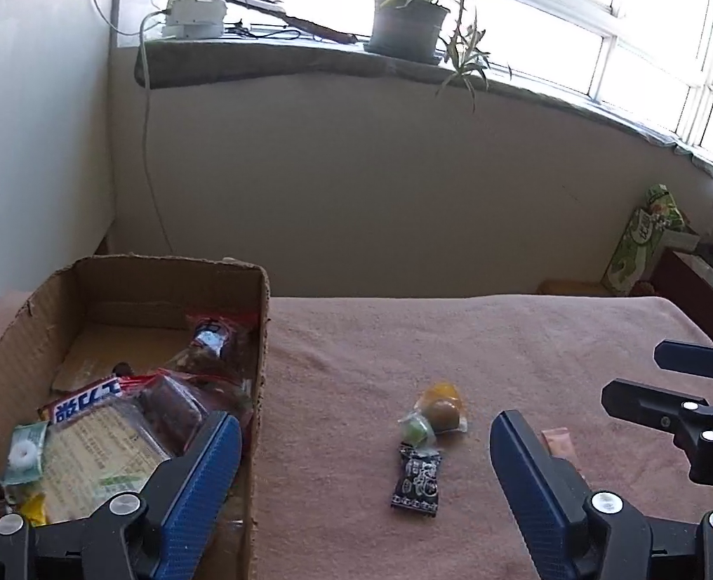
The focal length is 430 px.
Pixel (x=125, y=170) sits 26.1 inches from the camera.
Relative to the camera, pixel (x=230, y=76) sits at a depth of 24.4 inches.
Of pixel (x=385, y=324) and pixel (x=95, y=193), the one sitting further away is pixel (x=95, y=193).
Of the two, pixel (x=131, y=17) and pixel (x=563, y=239), the one nearest the camera is pixel (x=131, y=17).
The scene depth at pixel (x=692, y=67) is 57.0 inches.
As the crow flies, pixel (x=563, y=239) to pixel (x=230, y=76) is 31.5 inches.
